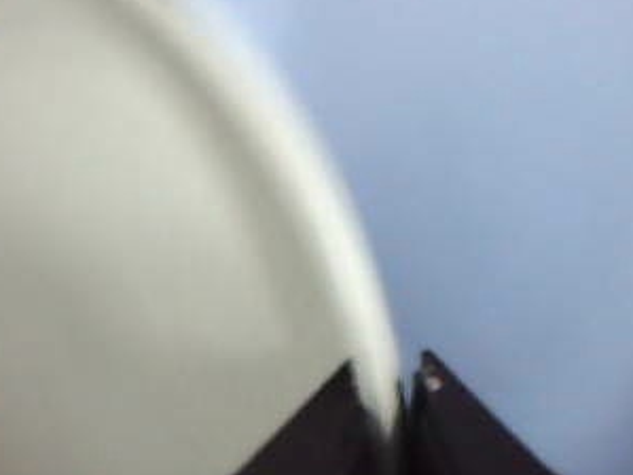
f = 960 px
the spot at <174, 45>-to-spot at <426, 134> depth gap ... 0.097 metres
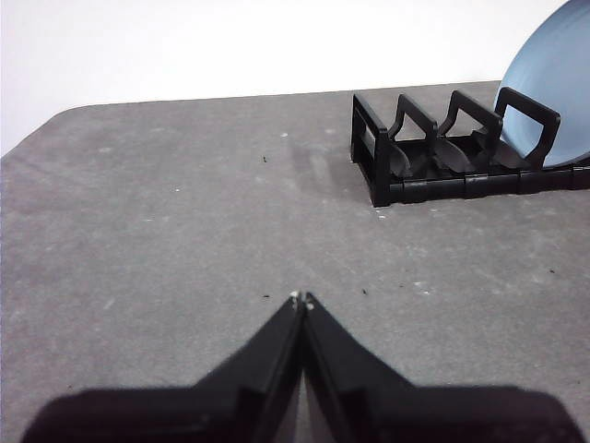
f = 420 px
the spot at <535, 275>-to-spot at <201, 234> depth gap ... 0.060 metres
